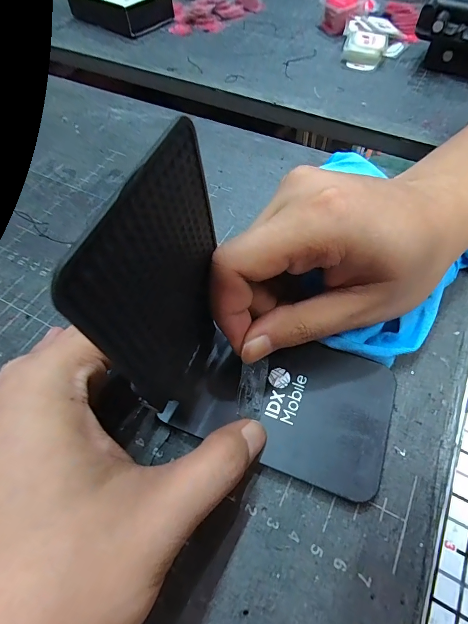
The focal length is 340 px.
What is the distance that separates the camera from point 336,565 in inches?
5.48

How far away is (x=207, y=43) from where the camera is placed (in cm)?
38.3

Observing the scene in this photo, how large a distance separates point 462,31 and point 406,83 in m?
0.05

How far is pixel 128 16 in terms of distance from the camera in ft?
1.25

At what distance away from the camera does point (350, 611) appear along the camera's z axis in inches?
5.18

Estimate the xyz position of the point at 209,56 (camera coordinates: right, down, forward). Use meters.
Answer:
(-0.026, -0.278, 0.366)

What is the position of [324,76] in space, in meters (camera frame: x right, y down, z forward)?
(0.091, -0.236, 0.333)

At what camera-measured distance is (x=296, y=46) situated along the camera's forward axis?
14.55 inches

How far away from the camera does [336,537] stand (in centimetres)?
14.4

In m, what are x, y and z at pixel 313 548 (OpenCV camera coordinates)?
(0.033, 0.098, 0.143)

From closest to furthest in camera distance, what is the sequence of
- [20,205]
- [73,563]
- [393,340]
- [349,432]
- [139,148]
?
[73,563]
[349,432]
[393,340]
[20,205]
[139,148]

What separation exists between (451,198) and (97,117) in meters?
0.31

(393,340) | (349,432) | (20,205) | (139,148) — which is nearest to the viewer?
(349,432)

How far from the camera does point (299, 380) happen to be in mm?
171

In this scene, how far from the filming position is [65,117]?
0.32m

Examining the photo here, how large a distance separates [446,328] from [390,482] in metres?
0.09

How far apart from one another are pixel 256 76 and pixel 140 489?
0.38 metres

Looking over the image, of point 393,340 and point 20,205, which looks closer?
point 393,340

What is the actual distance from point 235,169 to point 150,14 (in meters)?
0.28

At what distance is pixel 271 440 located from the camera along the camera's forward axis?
0.16 metres

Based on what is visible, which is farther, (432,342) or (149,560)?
(432,342)

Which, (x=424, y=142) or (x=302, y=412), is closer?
(x=302, y=412)

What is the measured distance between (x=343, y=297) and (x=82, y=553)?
12.7 cm
